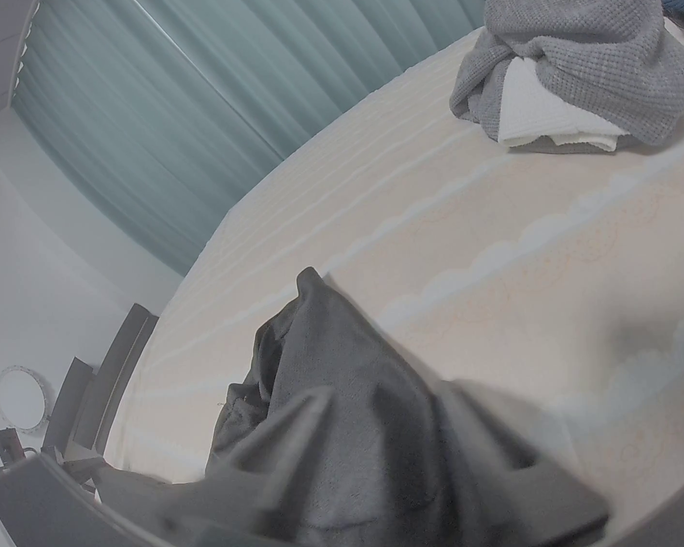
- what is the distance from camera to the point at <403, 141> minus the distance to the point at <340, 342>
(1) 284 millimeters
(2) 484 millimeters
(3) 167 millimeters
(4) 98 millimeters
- 3
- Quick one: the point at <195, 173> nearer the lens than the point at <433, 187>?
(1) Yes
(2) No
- 2
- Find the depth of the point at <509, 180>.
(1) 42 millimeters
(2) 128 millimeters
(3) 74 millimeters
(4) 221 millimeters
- 2
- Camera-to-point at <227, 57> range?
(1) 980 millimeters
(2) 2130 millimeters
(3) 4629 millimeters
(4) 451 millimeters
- 1
